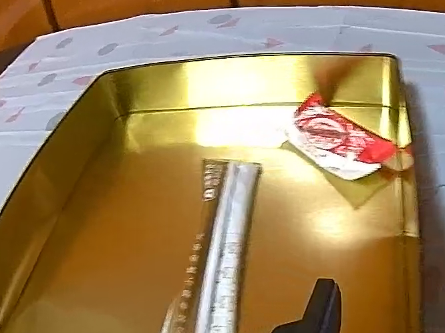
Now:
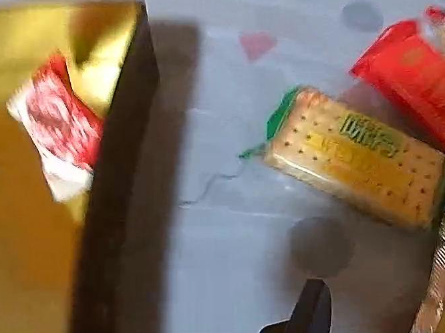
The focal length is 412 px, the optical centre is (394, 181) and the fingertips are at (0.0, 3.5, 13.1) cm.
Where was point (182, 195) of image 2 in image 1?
[440, 181]
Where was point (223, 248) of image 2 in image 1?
out of view
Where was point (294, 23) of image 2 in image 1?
out of view
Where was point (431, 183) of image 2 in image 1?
out of view
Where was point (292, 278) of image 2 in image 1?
out of view
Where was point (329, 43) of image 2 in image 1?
out of view
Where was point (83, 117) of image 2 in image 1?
[359, 130]
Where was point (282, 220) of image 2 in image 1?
out of view
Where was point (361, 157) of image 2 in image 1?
out of view
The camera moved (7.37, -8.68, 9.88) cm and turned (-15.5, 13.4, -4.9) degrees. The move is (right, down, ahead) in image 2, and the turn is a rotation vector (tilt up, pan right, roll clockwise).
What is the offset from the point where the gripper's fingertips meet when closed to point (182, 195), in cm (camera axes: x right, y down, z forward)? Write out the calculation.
Match in image 1: (440, 181)
Lens distortion: too large to triangulate
Depth: about 18.6 cm
Right of the camera: about -10.6 cm
Down from the camera: about 0.7 cm
From the fingertips = (right, down, depth) - fingertips = (-10.6, 0.7, 18.6) - (0.0, 3.5, 13.1) = (-10.6, -2.8, 5.5) cm
Between the fingers? no
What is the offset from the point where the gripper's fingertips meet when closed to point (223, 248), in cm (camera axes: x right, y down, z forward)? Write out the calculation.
Match in image 1: out of view, so can't triangulate
Depth: about 18.1 cm
Right of the camera: about -8.1 cm
Down from the camera: about 3.2 cm
From the fingertips = (right, down, depth) - fingertips = (-8.1, 3.2, 18.1) - (0.0, 3.5, 13.1) = (-8.1, -0.3, 5.0) cm
Between the fingers? no
